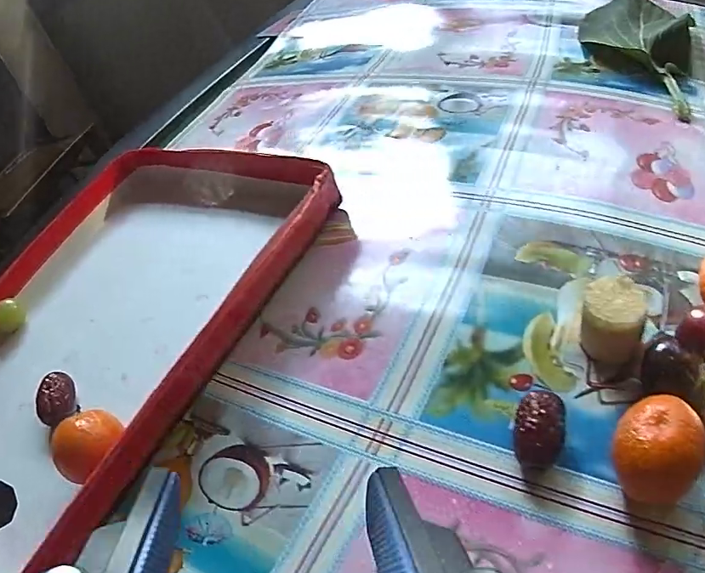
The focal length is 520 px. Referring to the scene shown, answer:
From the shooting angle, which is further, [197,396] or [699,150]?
[699,150]

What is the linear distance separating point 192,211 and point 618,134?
29.0cm

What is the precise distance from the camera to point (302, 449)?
0.206 m

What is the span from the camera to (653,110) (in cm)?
31.4

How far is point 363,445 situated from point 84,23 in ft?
6.561

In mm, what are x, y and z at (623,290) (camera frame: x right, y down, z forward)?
(111, -2, 194)

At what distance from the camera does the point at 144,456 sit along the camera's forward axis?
207 millimetres

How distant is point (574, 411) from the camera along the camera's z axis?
0.189 m

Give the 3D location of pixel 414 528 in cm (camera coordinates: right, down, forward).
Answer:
(1.3, 4.5, 9.1)

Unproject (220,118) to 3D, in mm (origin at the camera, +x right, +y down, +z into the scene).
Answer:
(-114, -154, 447)

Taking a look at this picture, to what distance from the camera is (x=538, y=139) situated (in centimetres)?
31.2

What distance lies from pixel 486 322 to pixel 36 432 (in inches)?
9.42

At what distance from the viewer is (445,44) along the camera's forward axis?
44.4cm

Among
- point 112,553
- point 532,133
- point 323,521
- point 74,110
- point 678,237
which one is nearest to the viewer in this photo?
point 112,553

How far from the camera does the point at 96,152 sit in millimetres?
1402

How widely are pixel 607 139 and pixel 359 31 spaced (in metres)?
0.305

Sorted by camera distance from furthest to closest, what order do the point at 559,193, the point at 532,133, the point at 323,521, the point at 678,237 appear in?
the point at 532,133 → the point at 559,193 → the point at 678,237 → the point at 323,521

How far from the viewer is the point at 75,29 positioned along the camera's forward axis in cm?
161.6

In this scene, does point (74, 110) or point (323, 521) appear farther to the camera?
point (74, 110)

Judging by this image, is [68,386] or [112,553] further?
[68,386]

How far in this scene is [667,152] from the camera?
279 millimetres

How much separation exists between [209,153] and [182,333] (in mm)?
136

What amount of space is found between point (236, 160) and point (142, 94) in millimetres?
1712
